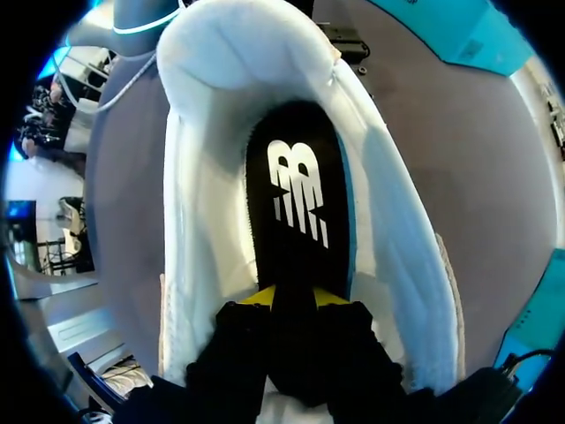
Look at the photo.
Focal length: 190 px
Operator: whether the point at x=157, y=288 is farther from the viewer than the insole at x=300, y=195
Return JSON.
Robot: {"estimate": true}
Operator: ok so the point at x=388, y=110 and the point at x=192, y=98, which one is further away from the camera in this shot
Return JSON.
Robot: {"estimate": "point at x=388, y=110"}
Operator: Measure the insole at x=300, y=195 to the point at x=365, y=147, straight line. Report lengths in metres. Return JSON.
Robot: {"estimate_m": 0.047}
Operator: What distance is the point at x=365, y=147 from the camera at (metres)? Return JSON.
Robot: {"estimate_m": 0.054}
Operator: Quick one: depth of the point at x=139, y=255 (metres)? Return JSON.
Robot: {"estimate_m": 0.157}
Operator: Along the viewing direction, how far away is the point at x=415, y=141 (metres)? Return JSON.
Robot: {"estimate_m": 0.123}
